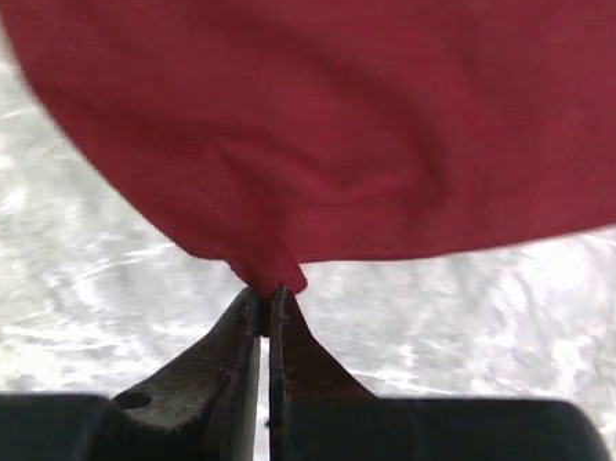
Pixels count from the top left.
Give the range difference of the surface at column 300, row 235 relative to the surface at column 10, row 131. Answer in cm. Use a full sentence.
The difference in camera distance, the surface at column 300, row 235 minus the surface at column 10, row 131, is 3.0 cm.
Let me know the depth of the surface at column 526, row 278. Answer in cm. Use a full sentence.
Seen from the camera, the surface at column 526, row 278 lies at a depth of 21.5 cm.
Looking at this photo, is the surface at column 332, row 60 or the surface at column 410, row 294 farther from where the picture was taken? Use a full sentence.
Out of the surface at column 332, row 60 and the surface at column 410, row 294, the one further from the camera is the surface at column 410, row 294.
